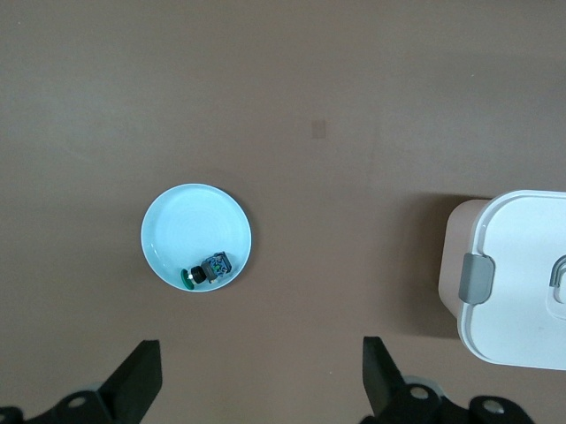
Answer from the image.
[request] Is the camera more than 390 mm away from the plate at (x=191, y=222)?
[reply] yes
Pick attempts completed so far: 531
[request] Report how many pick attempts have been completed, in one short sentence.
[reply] 531 pick attempts have been completed.
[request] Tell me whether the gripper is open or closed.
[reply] The gripper is open.
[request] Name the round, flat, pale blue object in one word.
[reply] Plate
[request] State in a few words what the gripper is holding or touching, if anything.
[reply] Nothing at all
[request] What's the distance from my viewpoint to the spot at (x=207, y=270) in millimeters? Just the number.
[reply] 565
